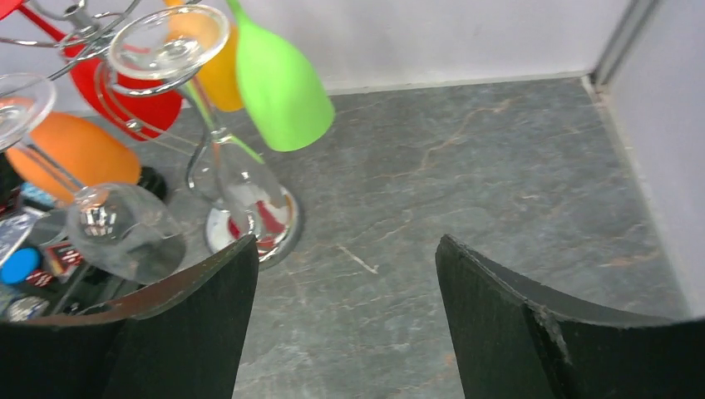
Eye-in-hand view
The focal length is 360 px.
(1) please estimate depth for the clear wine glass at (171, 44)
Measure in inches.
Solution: 8.3in
